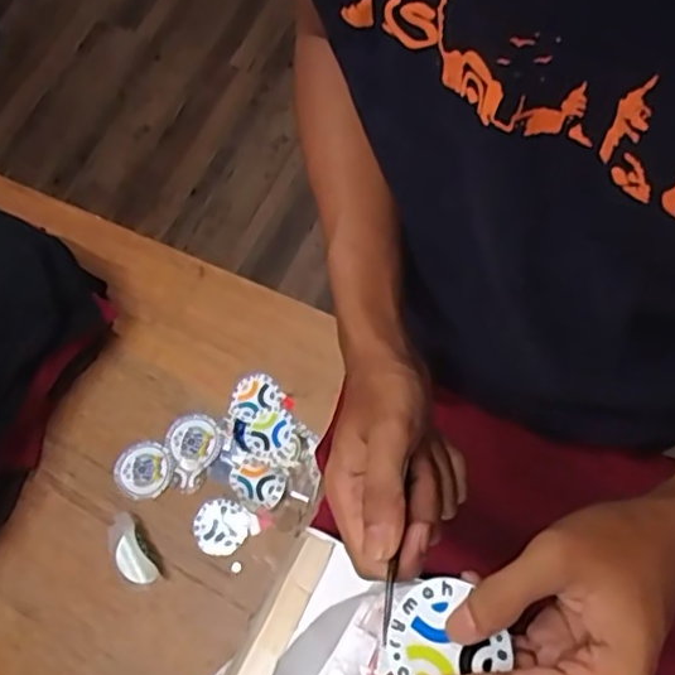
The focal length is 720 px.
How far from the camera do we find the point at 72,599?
74.9 centimetres

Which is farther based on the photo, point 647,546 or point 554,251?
point 554,251

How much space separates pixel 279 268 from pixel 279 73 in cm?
57.1

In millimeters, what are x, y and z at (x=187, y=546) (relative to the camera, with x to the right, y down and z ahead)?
(-152, 212, 750)

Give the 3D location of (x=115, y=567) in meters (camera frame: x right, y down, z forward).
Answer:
(-0.225, 0.233, 0.754)

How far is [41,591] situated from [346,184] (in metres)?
0.562

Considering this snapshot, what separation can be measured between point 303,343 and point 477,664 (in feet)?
1.636

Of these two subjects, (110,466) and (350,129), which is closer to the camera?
(350,129)

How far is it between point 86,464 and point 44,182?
4.345ft

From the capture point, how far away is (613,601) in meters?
0.314

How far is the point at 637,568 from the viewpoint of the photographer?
1.036 ft

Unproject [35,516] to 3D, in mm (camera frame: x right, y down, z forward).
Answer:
(-319, 189, 788)

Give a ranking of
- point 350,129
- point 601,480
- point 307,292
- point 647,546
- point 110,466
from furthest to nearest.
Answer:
1. point 307,292
2. point 110,466
3. point 601,480
4. point 350,129
5. point 647,546

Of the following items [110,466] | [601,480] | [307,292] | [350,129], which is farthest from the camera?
[307,292]

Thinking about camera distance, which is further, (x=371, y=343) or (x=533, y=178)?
(x=371, y=343)

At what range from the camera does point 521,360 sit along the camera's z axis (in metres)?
0.495

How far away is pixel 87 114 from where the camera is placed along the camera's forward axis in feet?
6.517

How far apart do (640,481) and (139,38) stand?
1904 mm

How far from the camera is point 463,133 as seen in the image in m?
0.348

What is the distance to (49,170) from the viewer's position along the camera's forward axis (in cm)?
191.8

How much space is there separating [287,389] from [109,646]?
30.2cm

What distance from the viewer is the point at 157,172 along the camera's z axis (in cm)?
186.9

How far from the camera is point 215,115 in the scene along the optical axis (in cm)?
190.6
